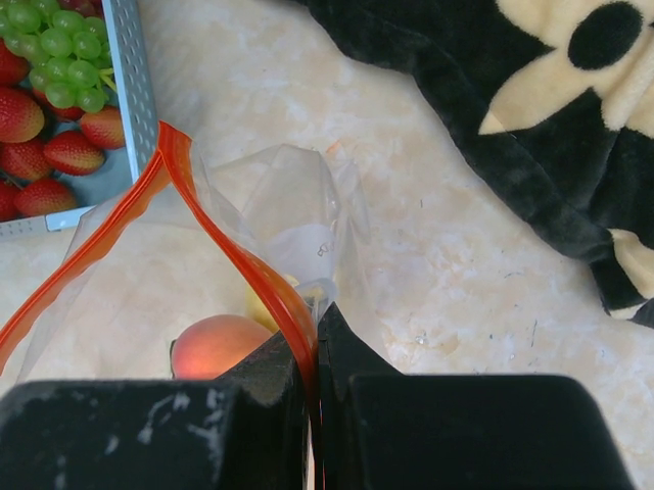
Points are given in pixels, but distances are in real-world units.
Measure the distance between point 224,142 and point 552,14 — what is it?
0.251m

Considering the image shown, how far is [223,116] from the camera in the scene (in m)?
0.347

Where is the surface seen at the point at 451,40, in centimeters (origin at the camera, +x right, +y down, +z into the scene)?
(8.3, -14.0, 26.6)

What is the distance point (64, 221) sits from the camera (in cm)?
25.9

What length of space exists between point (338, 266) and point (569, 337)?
21.7 centimetres

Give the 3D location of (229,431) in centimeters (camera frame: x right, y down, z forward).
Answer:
(-0.8, 1.4, 3.1)

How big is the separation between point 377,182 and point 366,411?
1.073 ft

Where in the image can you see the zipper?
(245, 263)

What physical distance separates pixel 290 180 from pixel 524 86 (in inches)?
7.33

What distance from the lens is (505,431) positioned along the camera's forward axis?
0.104 ft

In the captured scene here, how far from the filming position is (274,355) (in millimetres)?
90

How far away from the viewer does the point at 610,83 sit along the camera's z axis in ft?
0.733

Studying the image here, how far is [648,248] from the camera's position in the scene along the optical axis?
27.6 cm

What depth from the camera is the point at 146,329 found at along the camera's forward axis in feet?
1.123

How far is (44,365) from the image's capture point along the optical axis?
33.9 cm

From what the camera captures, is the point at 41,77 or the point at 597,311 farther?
the point at 597,311

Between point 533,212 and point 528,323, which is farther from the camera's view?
point 528,323

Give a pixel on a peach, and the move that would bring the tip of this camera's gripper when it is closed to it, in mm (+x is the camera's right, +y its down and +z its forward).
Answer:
[209, 347], offset (-62, 35, 75)
